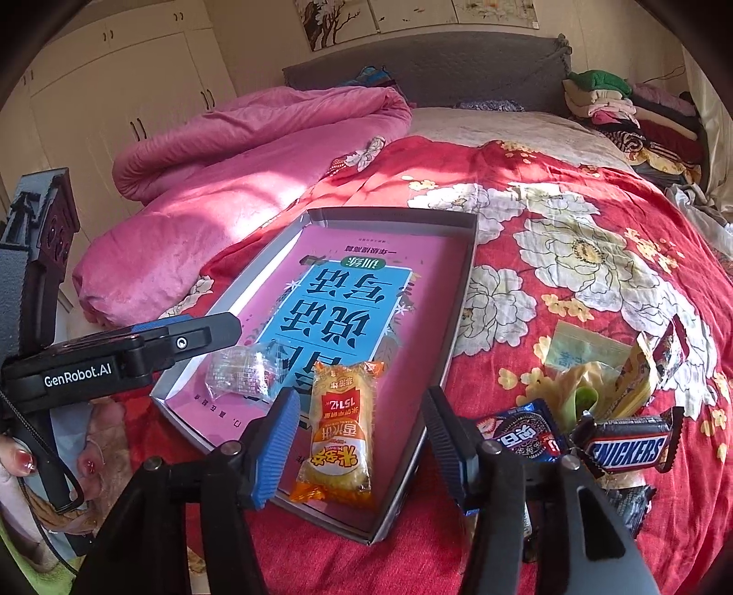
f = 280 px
The 3D distance between the red floral bedspread at pixel x=573, y=220 and point x=317, y=211 comes to 340mm.
The red floral bedspread at pixel x=573, y=220 sits 267mm from the camera.
The camera is separated from point x=227, y=381 by 193mm.
